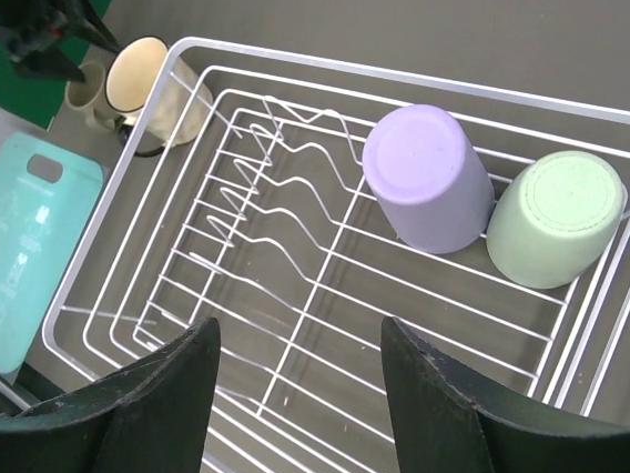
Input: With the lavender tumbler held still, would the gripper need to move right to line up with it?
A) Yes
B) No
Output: A) Yes
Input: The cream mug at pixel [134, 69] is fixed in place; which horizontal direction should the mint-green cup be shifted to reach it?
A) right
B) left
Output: B) left
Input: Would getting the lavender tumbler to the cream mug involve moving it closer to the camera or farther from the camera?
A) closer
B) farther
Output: B) farther
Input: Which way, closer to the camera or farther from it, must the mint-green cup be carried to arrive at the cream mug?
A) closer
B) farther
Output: B) farther
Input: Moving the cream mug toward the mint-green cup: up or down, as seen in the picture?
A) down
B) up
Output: A) down
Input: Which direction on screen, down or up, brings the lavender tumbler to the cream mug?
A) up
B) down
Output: A) up
